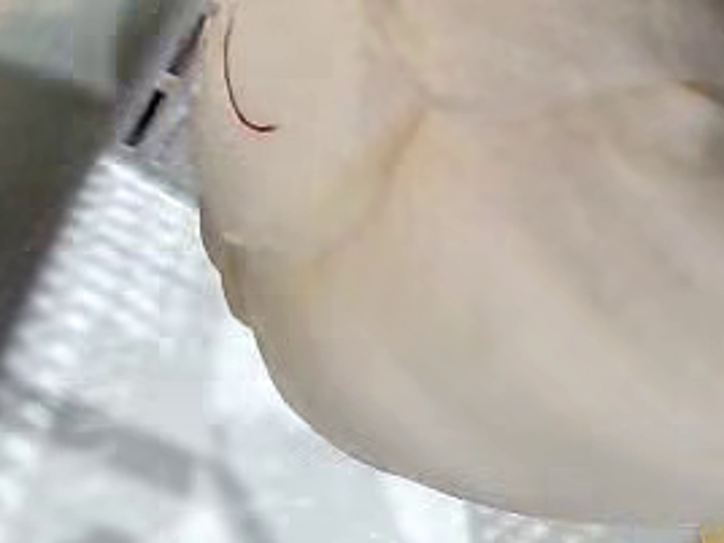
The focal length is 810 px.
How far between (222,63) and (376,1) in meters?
0.023

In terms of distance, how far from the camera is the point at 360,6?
0.277ft

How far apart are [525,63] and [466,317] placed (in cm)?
2.7

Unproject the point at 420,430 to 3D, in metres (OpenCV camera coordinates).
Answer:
(0.007, 0.018, 0.096)

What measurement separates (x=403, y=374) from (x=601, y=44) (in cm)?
4.2

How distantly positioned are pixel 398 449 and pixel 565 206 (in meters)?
0.038

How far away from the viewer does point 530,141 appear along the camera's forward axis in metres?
0.079

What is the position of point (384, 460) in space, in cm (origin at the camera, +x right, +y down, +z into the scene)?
(0.3, 2.3, 10.3)

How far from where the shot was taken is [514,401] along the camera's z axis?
3.43 inches

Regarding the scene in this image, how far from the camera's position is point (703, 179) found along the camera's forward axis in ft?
0.235

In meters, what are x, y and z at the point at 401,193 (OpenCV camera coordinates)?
(0.004, -0.008, 0.088)

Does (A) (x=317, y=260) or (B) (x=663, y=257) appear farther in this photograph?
(A) (x=317, y=260)

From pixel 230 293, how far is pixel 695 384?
5.9 cm

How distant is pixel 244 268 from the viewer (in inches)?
4.11

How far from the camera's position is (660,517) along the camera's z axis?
93 millimetres

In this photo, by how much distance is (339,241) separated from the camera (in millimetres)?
95

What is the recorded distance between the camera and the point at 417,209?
8.6 cm

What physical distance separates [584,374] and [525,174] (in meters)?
0.022

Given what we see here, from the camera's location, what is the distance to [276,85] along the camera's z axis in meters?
0.093
